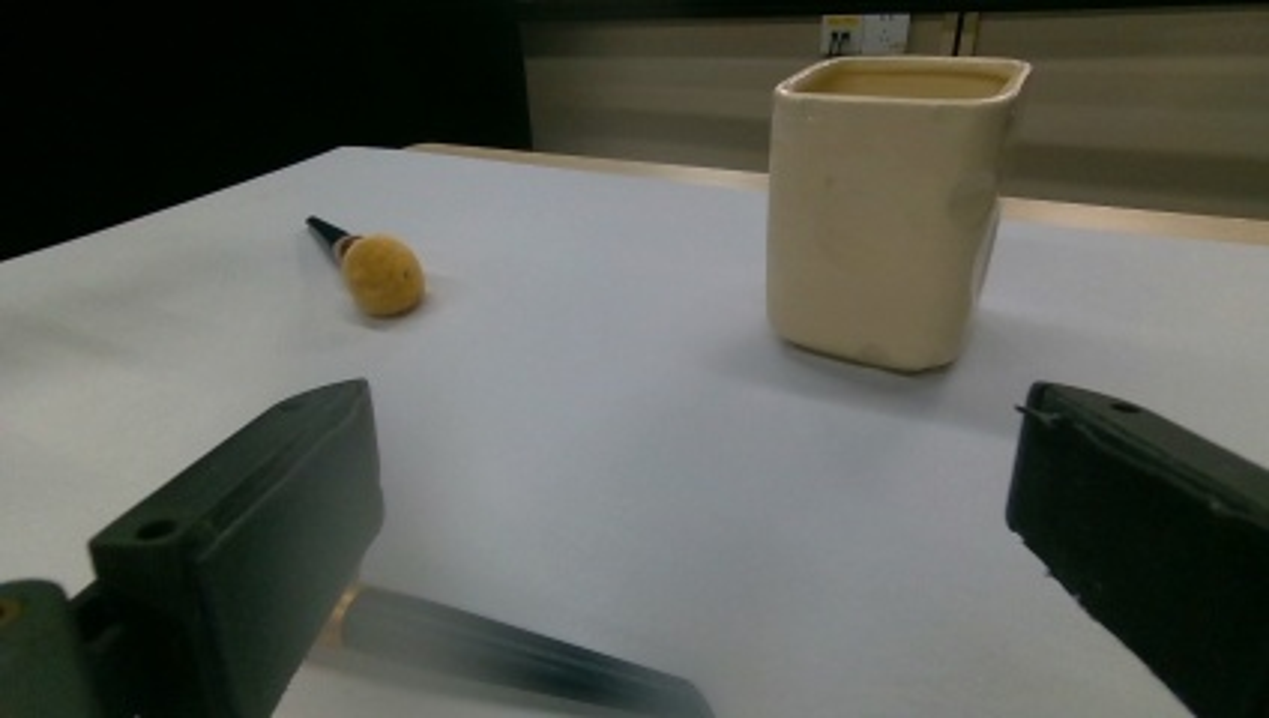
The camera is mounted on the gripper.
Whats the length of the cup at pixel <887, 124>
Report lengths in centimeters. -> Around 13.0 centimeters, longest side.
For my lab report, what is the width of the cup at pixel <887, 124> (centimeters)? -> Approximately 7.9 centimeters.
